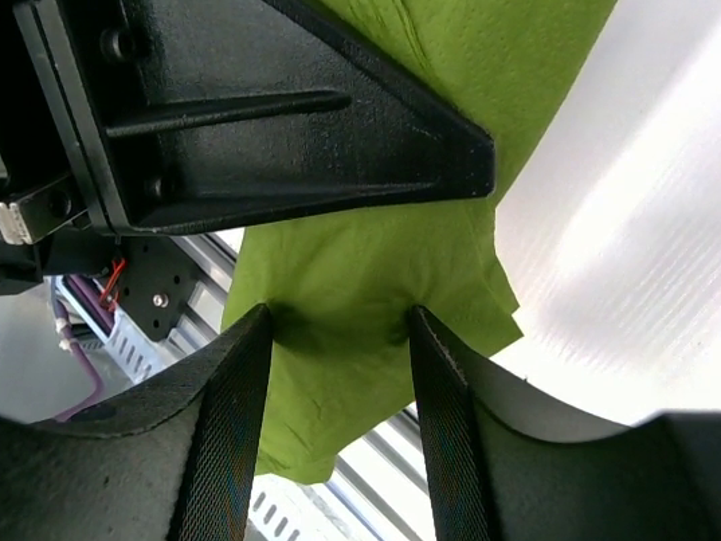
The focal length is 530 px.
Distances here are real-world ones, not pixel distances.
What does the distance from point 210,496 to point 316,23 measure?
8.7 centimetres

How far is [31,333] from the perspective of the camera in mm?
476

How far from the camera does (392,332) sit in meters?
0.149

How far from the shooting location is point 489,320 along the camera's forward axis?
163mm

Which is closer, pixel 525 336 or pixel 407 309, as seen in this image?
pixel 407 309

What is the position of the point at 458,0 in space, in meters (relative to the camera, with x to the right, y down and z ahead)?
(0.019, -0.051, 0.098)

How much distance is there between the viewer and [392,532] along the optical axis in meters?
0.303

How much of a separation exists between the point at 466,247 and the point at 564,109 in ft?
0.506

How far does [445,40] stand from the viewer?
0.333ft

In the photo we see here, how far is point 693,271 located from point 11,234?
0.249 m

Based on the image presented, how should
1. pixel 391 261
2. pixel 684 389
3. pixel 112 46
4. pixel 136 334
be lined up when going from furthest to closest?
1. pixel 136 334
2. pixel 684 389
3. pixel 391 261
4. pixel 112 46

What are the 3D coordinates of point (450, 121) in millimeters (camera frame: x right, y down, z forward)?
(18, -30, 106)

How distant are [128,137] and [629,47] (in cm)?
22.7

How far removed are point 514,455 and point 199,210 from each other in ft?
0.280

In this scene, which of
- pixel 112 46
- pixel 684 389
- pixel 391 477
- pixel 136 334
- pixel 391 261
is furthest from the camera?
pixel 136 334

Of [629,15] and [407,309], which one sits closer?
[407,309]

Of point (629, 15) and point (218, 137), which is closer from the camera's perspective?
point (218, 137)

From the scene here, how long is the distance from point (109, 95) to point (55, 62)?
11 millimetres

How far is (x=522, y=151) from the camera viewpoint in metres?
0.116

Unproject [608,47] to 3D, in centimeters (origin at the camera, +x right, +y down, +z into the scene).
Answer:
(11.5, -10.3, 24.1)

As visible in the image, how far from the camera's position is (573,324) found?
0.253m

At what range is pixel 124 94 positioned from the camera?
0.106m

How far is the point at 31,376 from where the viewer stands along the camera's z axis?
0.477m
